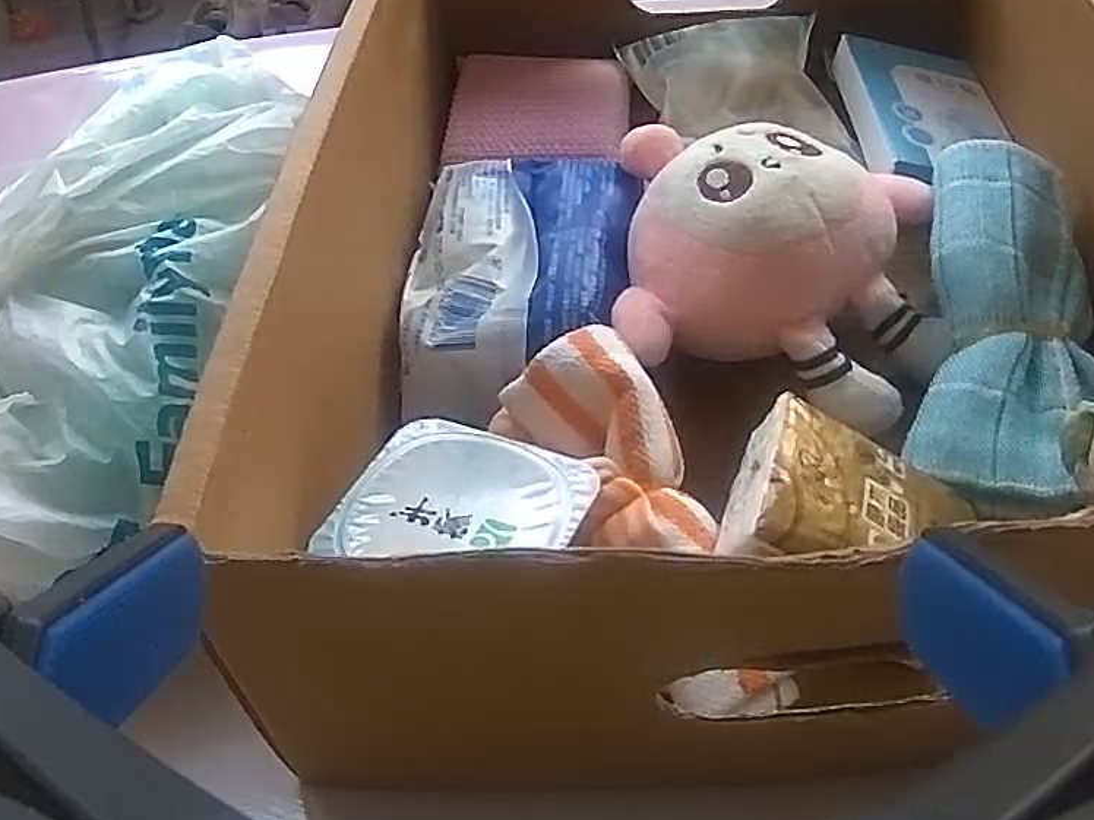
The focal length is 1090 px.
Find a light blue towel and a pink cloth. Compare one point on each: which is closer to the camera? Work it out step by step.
Light blue towel: at (999, 309), depth ~ 35.4 cm
Pink cloth: at (533, 107), depth ~ 50.7 cm
Depths: 35.4 < 50.7
Closer: light blue towel
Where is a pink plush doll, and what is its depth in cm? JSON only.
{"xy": [753, 237], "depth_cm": 36.5}
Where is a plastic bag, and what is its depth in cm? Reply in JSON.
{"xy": [48, 325], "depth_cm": 34.1}
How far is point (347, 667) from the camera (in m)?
0.24
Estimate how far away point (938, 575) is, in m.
0.12
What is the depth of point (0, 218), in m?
0.36
